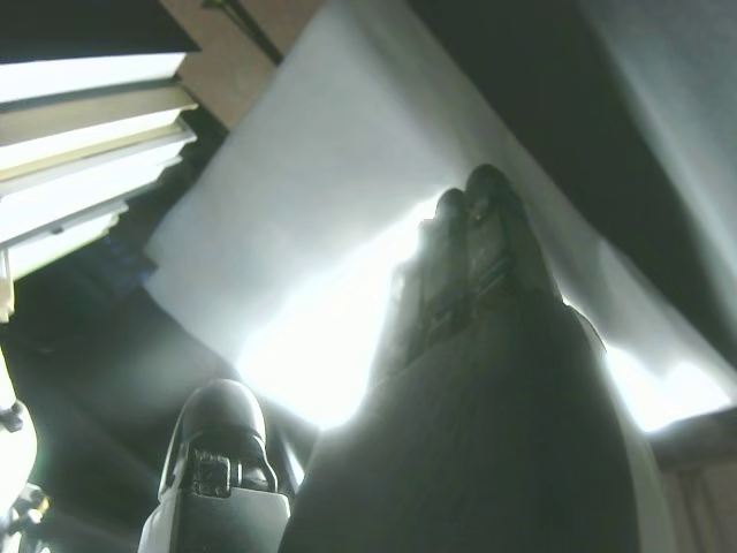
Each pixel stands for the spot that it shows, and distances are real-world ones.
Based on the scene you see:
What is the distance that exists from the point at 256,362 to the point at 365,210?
0.366 metres

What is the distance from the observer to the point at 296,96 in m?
0.383

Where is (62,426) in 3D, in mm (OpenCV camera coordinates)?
(-625, 250, 702)

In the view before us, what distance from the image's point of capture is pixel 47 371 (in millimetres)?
690

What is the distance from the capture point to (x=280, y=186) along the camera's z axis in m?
0.450

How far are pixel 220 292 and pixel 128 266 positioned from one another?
155mm

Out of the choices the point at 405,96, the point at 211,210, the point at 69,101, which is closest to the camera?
the point at 69,101

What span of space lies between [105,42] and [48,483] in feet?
2.705

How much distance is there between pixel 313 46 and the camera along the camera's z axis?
34.6 centimetres

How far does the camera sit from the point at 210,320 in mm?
620

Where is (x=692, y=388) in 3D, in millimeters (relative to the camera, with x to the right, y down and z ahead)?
(511, 162, 643)

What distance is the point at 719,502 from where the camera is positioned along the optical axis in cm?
155.3

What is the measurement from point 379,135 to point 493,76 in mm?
163

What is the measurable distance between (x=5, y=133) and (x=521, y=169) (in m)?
0.462

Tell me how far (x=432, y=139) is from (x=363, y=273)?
0.606 ft

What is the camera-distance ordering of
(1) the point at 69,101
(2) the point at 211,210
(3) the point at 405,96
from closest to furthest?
1. (1) the point at 69,101
2. (3) the point at 405,96
3. (2) the point at 211,210

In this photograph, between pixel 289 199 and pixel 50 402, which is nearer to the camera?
pixel 289 199

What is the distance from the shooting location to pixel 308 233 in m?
0.474

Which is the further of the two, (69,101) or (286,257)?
(286,257)

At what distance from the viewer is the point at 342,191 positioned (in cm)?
43.0

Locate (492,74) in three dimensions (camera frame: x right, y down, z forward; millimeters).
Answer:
(111, -250, 430)

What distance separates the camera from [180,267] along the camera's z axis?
575mm

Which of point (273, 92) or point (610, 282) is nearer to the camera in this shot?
point (273, 92)
